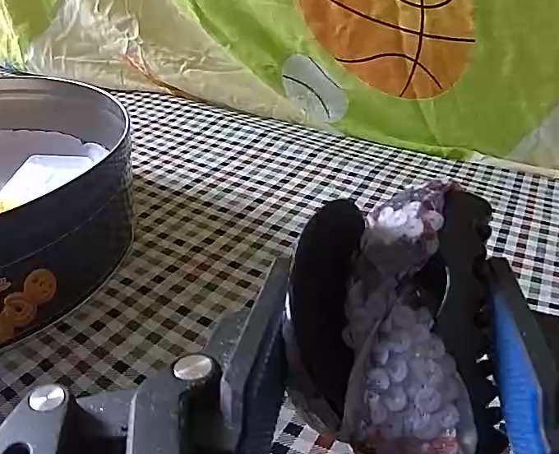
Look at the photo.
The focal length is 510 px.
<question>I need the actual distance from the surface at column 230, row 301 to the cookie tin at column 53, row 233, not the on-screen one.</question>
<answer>9.8 cm</answer>
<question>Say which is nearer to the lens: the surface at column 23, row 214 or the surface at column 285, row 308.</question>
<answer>the surface at column 285, row 308</answer>
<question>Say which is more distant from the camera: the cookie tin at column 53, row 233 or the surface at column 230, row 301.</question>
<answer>the surface at column 230, row 301</answer>
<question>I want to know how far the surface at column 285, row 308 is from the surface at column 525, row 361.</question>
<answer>4.5 cm</answer>
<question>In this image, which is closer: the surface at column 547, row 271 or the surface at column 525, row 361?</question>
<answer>the surface at column 525, row 361</answer>
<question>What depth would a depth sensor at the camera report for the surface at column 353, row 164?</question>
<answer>40.7 cm</answer>
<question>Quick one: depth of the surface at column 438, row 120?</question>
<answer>41.2 cm</answer>
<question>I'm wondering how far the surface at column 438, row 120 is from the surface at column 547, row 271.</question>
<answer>17.9 cm</answer>
